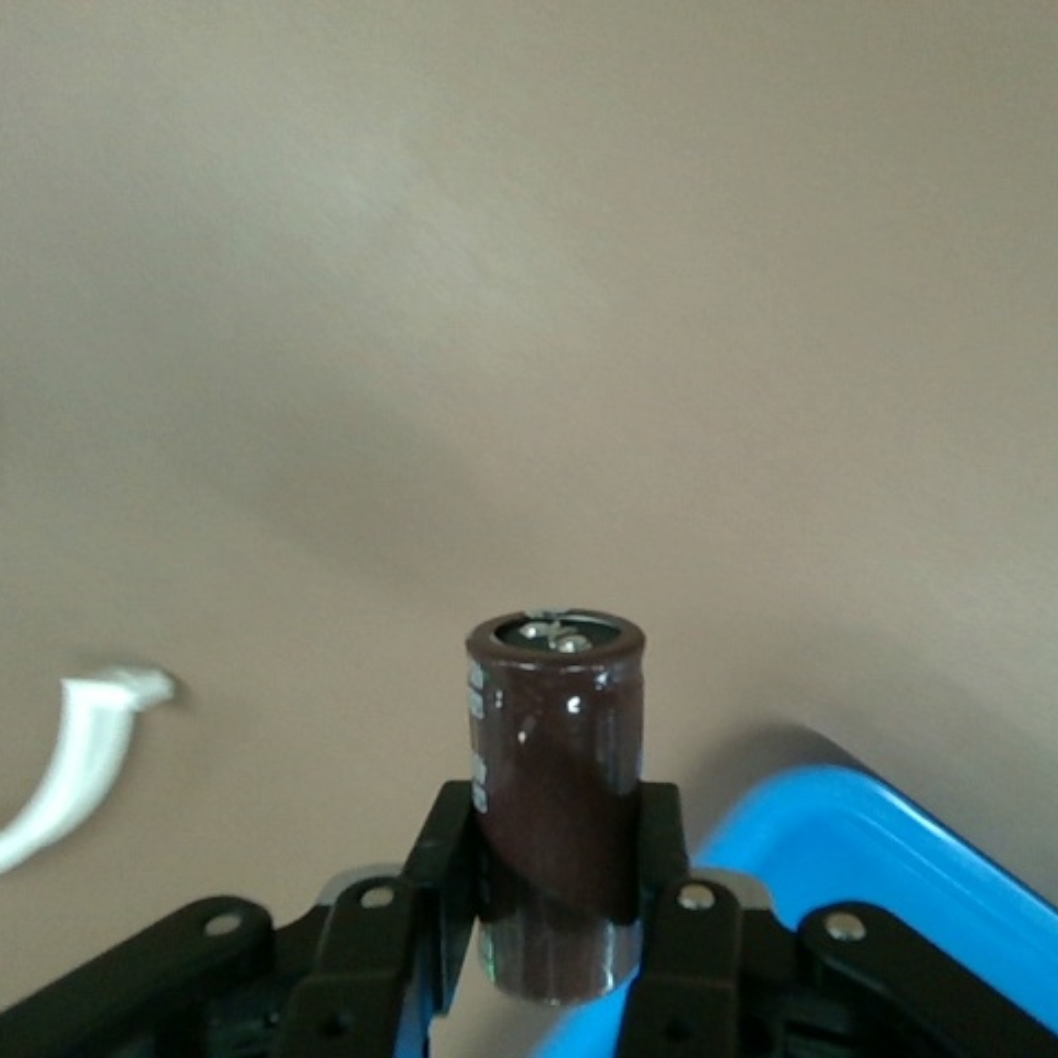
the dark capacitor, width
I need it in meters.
0.027 m
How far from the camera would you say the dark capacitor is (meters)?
0.133 m
